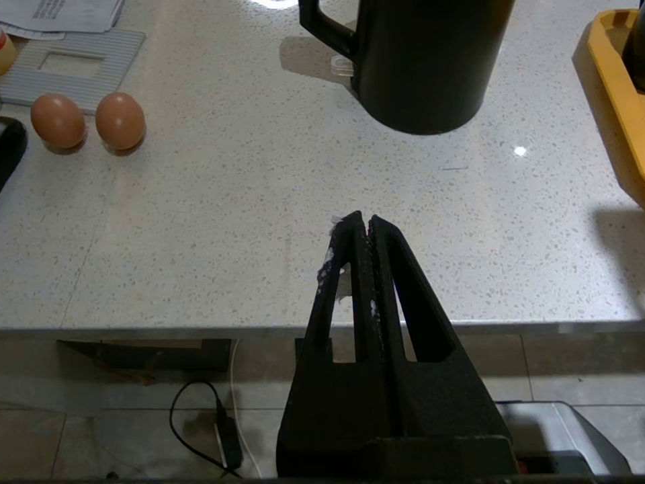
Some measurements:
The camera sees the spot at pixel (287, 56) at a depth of 486 mm.
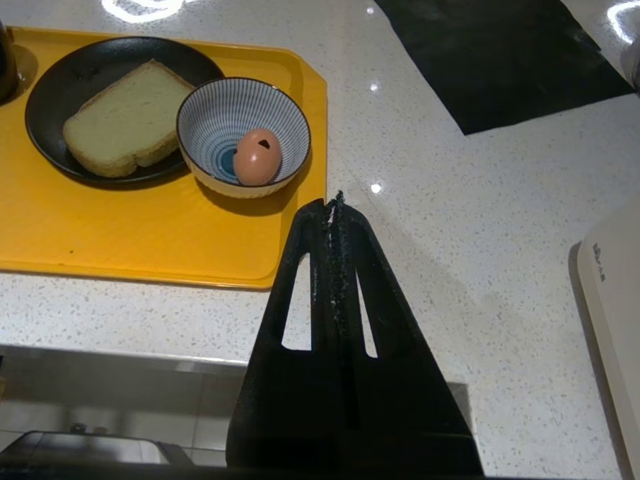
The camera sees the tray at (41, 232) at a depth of 358 mm.
